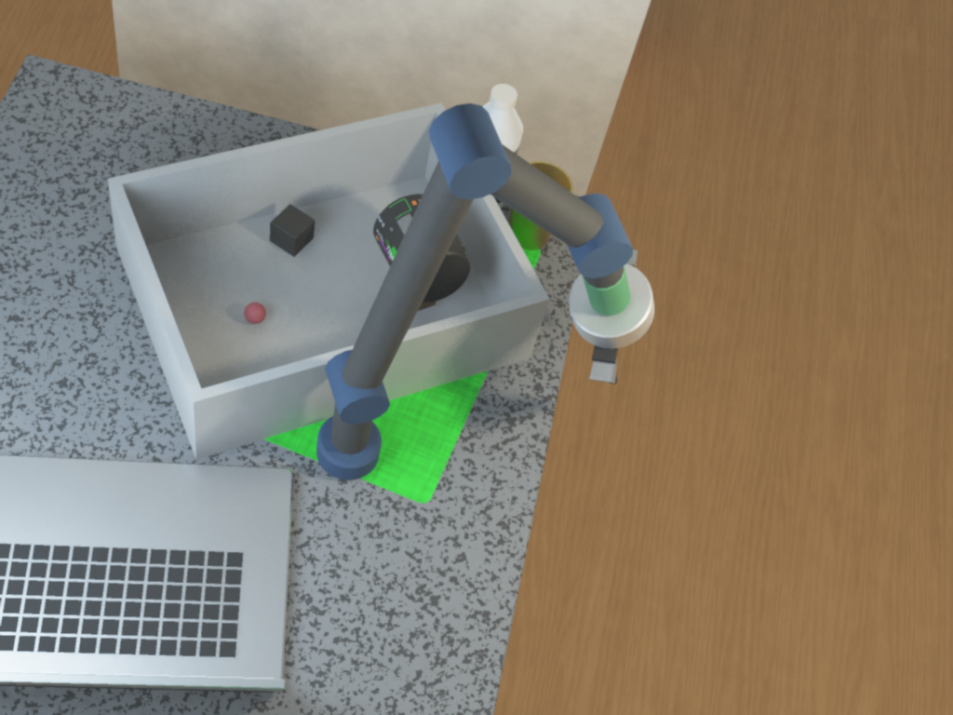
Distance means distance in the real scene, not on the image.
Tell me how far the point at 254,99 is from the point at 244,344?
0.730 meters

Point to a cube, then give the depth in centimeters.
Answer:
(291, 230), 156.6 centimeters

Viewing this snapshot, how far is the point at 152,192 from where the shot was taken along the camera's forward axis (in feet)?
4.912

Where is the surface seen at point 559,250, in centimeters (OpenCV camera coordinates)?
(10.3, -13.2, 166.0)

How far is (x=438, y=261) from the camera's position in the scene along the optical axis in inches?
46.00

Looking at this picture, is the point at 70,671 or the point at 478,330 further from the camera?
the point at 478,330

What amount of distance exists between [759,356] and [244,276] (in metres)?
1.193

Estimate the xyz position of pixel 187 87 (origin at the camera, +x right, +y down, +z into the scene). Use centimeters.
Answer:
(-45.9, -42.9, 213.3)

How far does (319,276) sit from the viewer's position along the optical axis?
1.582m

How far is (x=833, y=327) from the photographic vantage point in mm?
2519

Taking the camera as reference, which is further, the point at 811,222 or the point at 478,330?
the point at 811,222

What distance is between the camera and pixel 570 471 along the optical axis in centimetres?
226.6

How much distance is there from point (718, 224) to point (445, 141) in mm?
1626

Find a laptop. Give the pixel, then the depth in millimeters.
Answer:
[143,574], 1341 millimeters

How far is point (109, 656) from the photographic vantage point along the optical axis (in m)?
1.293

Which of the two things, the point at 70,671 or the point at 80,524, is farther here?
the point at 80,524

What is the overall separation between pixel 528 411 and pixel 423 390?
0.121 m

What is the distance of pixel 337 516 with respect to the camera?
1422mm

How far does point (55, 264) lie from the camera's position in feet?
5.051
